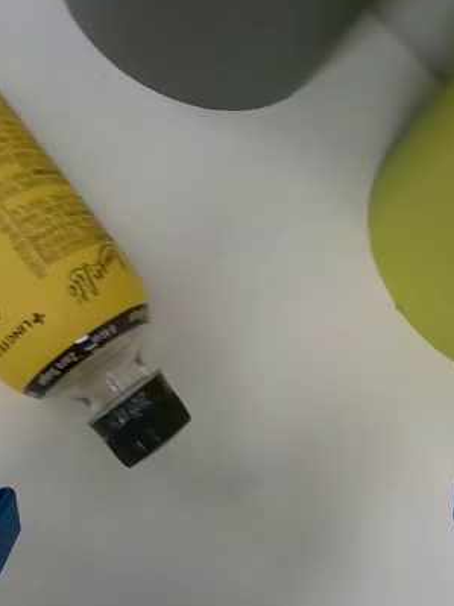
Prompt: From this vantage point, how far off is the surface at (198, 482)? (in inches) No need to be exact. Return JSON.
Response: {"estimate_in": 10}

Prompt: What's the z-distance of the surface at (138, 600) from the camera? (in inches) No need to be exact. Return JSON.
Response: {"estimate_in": 9}

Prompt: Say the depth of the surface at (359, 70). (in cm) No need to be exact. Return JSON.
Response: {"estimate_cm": 38}

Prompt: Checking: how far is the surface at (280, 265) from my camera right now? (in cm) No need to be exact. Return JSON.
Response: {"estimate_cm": 30}

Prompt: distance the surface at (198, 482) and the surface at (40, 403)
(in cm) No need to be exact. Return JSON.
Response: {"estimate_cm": 7}

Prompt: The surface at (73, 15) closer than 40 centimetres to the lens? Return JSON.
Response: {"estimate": true}

